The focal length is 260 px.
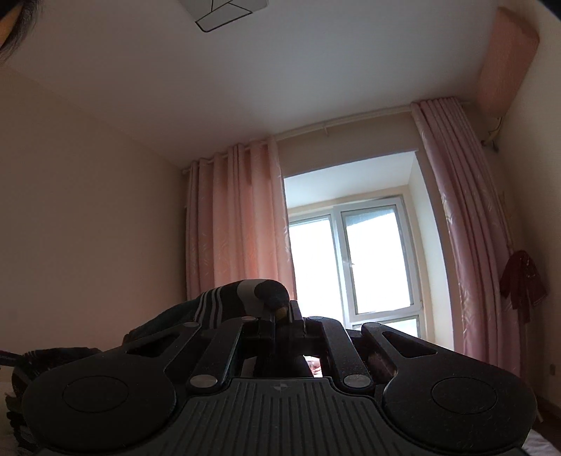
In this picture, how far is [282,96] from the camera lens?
6.302ft

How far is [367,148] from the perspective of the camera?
2.149 m

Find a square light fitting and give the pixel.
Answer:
[228, 11]

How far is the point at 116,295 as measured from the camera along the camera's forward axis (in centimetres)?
163.1

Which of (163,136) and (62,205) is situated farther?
(163,136)

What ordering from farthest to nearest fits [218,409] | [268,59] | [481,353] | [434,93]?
[434,93] → [268,59] → [481,353] → [218,409]

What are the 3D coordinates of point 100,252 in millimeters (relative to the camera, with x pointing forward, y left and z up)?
(1578, 1319, -65)

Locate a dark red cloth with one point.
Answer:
(522, 280)

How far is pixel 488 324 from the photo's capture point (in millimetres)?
1330

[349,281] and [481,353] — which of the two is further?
[349,281]

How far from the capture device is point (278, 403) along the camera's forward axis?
0.168 feet

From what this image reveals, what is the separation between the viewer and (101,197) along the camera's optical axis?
5.485 feet

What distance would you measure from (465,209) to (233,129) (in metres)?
2.105

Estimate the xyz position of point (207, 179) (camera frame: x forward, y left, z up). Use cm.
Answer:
(250.3, 74.7, 64.3)

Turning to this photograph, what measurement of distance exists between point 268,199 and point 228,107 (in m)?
0.879

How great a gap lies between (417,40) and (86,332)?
311.1 cm

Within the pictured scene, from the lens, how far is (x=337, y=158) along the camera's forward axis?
87.09 inches

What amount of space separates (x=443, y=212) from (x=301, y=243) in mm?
1487

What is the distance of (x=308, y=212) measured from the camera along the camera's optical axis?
9.370ft
